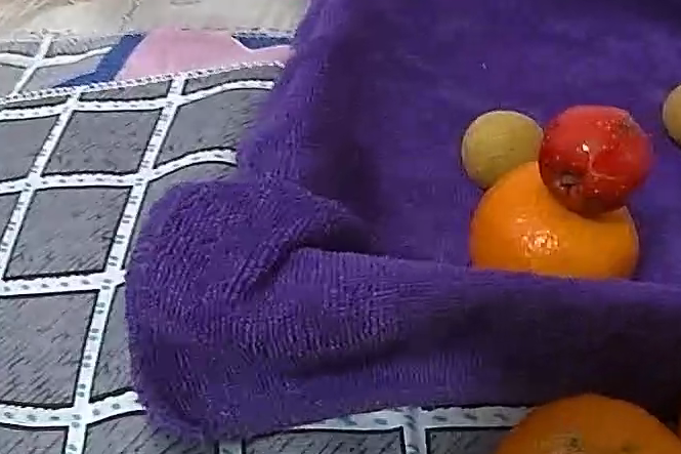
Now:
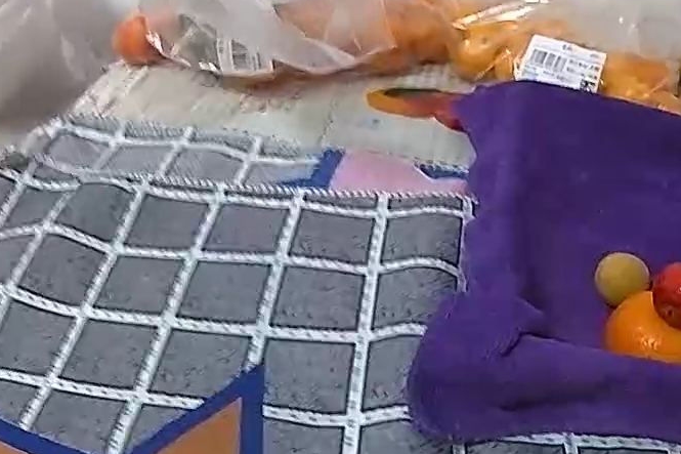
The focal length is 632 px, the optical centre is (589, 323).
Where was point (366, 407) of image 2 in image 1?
[96, 394]
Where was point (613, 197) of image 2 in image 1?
[505, 50]
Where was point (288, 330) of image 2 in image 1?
[22, 283]
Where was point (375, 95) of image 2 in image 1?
out of view
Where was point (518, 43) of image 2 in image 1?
out of view
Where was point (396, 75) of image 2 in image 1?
out of view
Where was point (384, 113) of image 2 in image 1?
out of view
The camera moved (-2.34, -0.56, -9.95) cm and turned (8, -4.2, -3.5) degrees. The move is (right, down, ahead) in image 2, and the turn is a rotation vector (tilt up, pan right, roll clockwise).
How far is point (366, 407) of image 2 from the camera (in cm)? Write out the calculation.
Same point in image 1: (96, 394)
Lens distortion: too large to triangulate
Depth by eye ≈ 21.3 cm
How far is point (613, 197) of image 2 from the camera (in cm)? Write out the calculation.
Same point in image 1: (505, 50)
Lens distortion: too large to triangulate
Depth by eye ≈ 34.2 cm
